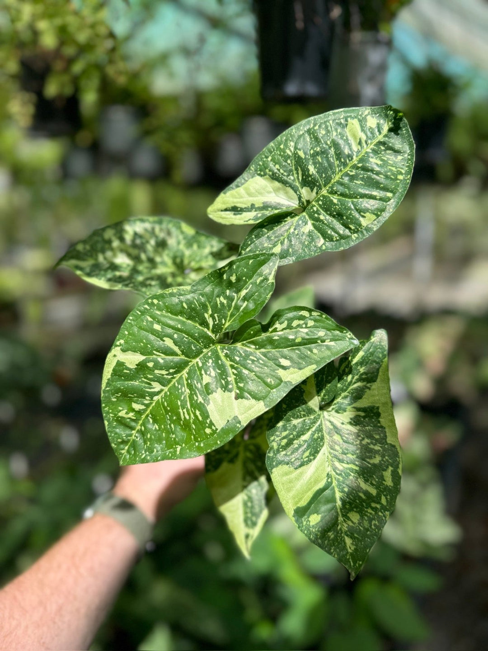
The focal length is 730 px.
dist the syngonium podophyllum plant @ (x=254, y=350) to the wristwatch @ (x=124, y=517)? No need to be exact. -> 333 millimetres.
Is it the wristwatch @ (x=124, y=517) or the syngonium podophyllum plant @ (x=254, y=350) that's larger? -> The syngonium podophyllum plant.
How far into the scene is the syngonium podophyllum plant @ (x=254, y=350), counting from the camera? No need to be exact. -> 484 millimetres.
